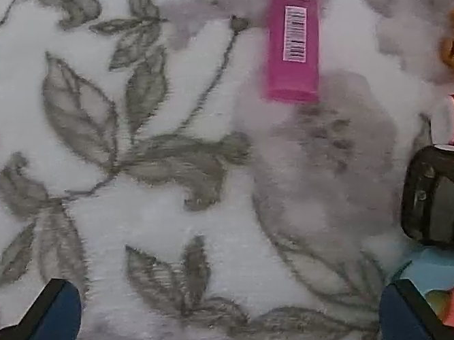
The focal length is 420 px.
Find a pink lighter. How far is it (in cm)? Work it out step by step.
Position in the image: (291, 15)
Opposite edges: (267, 21), (318, 22)
Apparent span = sqrt((318 - 267)^2 + (22 - 21)^2) = 51 px
Real span: about 2.0 cm
Depth = focal length * real span / apparent span = 420 * 2.0 / 51 = 16.5 cm
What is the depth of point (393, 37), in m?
0.16
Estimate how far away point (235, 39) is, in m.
0.17
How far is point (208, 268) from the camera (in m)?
0.14
